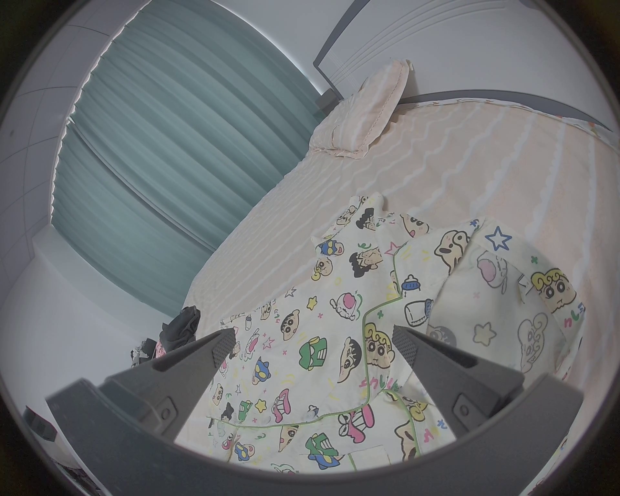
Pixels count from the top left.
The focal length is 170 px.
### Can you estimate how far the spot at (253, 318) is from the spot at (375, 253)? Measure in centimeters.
28.3 cm

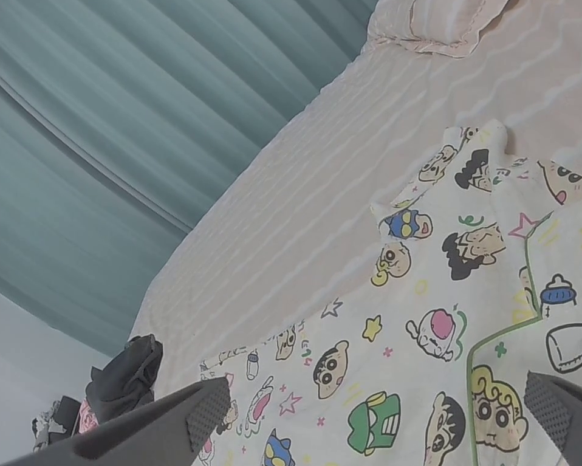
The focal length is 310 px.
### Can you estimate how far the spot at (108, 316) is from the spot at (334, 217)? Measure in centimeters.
220.6 cm

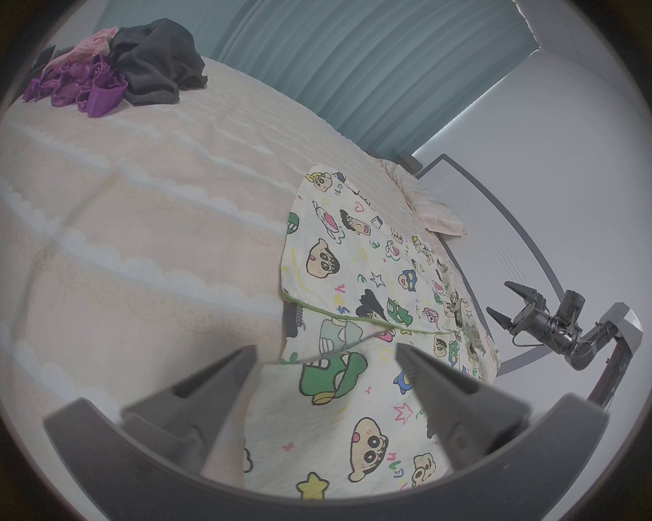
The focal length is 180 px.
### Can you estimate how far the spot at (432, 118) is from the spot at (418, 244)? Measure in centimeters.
156.7 cm

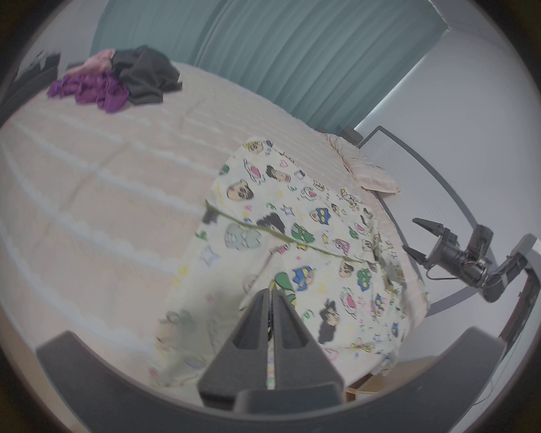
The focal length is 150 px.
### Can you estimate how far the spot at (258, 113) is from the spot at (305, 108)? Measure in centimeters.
101.9 cm

